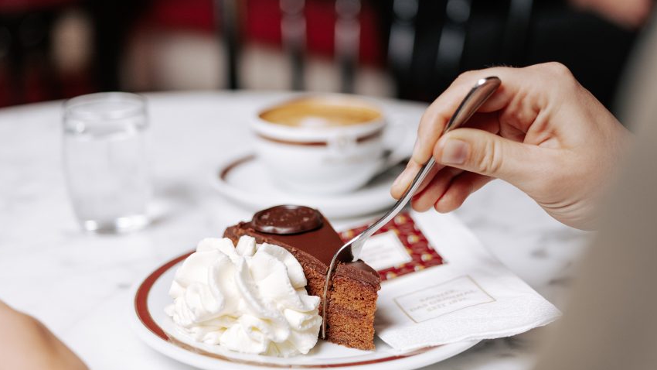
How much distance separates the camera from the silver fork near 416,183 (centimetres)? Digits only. 77.6
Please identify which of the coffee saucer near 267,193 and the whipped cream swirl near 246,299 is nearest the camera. whipped cream swirl
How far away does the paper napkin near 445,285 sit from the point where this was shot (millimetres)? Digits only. 752
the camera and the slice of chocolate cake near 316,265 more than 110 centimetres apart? No
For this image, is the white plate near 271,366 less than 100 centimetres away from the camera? Yes
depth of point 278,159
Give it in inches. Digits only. 36.3
